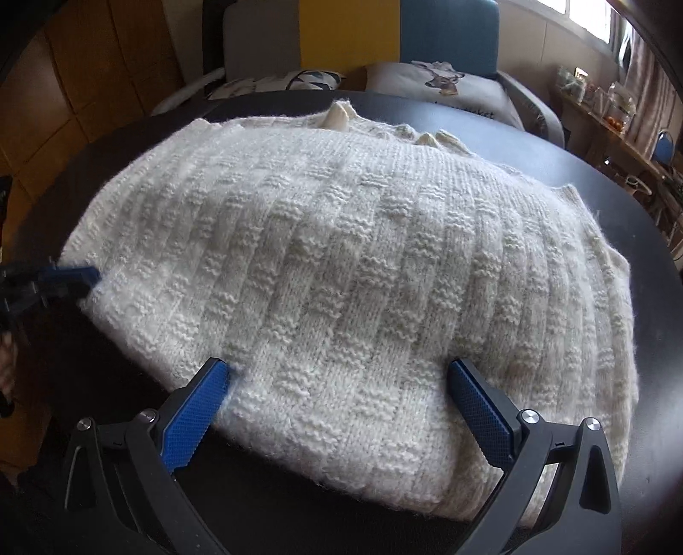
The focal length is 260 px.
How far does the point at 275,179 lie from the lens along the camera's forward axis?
134mm

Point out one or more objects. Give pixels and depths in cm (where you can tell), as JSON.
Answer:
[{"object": "cream knitted sweater", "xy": [341, 255], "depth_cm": 11.4}, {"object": "round black table", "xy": [618, 192]}, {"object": "cluttered shelf", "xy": [605, 98]}]

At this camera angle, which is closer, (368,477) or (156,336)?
(368,477)

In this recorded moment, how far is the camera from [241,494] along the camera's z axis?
94 mm

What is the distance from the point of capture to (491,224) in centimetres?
11.0

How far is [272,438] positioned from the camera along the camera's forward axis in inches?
3.68

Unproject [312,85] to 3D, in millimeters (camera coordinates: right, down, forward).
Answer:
(-77, -648, 662)

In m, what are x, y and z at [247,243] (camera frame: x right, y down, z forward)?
(-0.044, -0.021, 0.123)

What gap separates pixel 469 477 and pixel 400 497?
0.098 ft

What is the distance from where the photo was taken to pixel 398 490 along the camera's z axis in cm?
7.9

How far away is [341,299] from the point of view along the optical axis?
11.2cm

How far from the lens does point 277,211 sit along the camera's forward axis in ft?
0.40

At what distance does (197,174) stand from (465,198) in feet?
0.54

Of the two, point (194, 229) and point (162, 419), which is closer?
point (162, 419)

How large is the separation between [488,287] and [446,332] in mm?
28

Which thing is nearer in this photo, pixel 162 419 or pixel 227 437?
pixel 162 419

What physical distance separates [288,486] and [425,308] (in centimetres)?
10.6

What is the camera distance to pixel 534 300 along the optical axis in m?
0.10
